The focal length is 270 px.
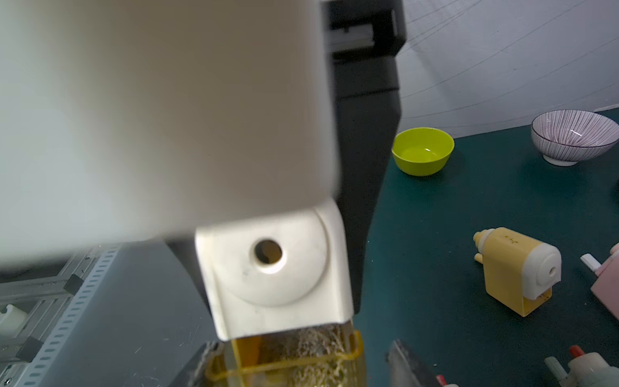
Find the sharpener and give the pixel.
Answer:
[272,277]

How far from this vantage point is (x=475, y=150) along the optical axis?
58.7 cm

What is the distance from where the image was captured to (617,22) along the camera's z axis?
0.496 metres

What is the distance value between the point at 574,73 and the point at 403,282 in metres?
0.521

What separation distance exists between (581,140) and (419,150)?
0.266m

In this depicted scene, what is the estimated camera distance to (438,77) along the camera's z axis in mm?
552

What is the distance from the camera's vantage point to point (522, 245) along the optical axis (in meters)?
0.307

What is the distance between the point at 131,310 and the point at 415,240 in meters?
0.492

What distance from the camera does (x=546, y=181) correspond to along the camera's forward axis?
489 millimetres

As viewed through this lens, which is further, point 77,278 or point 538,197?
point 77,278

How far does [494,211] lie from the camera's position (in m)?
0.462

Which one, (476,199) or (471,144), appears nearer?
(476,199)

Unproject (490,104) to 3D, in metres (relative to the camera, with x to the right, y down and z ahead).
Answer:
(0.374, -0.170, 0.580)

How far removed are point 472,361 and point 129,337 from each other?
1.581 feet

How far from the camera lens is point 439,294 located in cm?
37.9

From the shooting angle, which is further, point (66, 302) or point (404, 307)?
point (66, 302)

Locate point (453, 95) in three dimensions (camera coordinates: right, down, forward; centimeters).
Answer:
(29.5, -18.6, 57.2)

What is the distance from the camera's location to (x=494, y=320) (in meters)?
0.343
